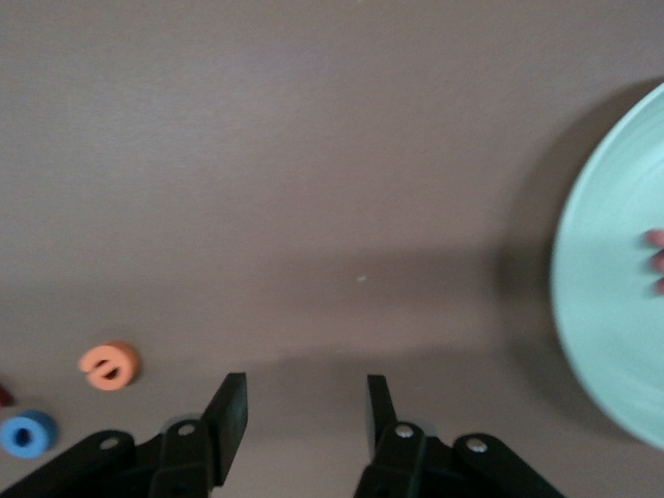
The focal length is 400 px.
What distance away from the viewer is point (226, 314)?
215 mm

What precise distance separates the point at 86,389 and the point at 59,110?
15.0 cm

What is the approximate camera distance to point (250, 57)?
198mm

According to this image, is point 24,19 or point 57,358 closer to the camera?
point 24,19

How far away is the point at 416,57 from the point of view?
0.647ft

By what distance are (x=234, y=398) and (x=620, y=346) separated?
0.647 feet

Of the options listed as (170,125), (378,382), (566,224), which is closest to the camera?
(378,382)

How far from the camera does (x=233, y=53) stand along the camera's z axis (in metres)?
0.198

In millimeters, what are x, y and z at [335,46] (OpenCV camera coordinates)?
(1, -101, 197)

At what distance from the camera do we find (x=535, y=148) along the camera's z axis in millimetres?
202

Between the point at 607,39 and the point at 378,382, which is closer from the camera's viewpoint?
the point at 378,382

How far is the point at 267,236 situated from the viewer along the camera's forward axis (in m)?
0.210

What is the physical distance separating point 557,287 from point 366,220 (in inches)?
3.75

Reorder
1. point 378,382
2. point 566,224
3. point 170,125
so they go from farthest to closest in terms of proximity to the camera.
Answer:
point 170,125 > point 566,224 > point 378,382

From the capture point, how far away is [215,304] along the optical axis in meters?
0.215

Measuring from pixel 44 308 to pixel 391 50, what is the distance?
22.8 cm

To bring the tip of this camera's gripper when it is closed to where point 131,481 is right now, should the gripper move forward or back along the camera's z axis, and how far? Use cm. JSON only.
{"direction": "back", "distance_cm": 6.1}

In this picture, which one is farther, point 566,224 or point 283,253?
point 283,253

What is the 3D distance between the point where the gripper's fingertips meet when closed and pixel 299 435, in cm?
7.5

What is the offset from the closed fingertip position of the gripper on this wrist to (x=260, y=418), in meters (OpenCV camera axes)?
(-0.030, 0.034, 0.060)

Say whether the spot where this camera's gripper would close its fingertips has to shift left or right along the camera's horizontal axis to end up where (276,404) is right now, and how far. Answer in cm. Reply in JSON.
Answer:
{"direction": "left", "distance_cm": 2.1}

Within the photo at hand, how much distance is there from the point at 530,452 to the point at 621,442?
0.167 feet

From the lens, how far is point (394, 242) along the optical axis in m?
0.209

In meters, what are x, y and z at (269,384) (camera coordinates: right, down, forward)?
(-0.036, 0.074, 0.220)

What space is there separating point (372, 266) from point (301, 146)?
0.071m

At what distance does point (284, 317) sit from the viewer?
0.215m

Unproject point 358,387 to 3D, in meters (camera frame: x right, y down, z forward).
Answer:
(0.013, 0.075, 0.220)
